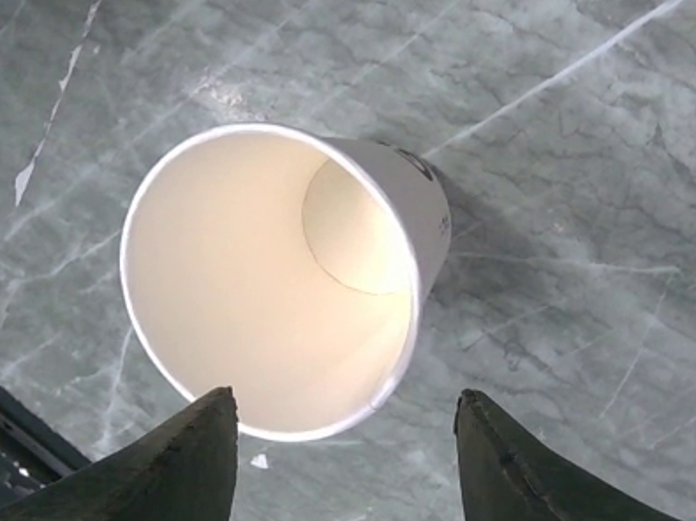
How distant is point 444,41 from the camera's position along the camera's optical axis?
0.864 ft

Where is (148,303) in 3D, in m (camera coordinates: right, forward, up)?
(-0.059, 0.206, -0.013)

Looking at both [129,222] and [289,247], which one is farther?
[289,247]

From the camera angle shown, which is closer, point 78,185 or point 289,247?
point 289,247

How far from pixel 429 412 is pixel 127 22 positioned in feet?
0.69

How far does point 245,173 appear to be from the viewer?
22.7 cm

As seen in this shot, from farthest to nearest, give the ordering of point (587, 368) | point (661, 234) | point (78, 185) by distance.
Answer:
point (78, 185)
point (587, 368)
point (661, 234)

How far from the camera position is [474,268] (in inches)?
11.02

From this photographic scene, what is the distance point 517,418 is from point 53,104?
0.25 m

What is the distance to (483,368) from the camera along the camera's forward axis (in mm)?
289

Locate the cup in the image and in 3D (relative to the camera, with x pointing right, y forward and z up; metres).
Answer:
(270, 286), at (-0.029, 0.261, -0.010)

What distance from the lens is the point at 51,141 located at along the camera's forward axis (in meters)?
0.33

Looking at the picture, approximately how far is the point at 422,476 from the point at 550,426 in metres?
0.06

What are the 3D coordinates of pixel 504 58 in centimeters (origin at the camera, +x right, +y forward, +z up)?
(5.7, 25.8, 7.3)

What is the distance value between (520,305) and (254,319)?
0.11 m

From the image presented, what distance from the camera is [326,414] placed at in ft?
0.65

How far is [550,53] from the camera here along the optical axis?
252mm

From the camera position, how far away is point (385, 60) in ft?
0.89
